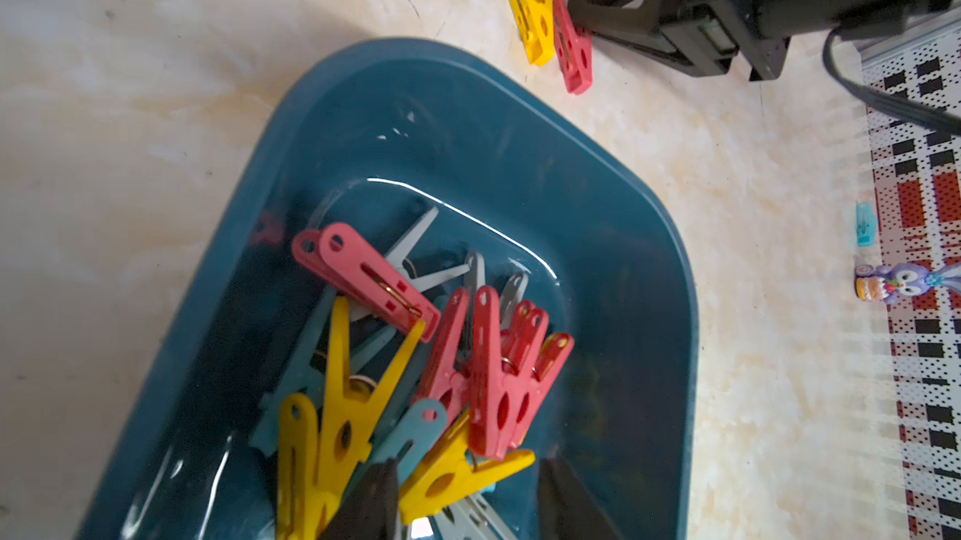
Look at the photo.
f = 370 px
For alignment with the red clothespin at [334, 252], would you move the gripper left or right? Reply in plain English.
Pretty sure it's left.
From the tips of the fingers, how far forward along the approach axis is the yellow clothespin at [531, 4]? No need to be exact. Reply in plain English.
17 cm forward.
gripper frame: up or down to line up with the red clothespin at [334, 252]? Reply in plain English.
Move up.
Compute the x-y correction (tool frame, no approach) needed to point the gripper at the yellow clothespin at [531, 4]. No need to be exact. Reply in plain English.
Adjust 4 cm right and 12 cm up.
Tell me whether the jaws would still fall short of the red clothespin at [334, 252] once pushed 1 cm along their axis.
yes
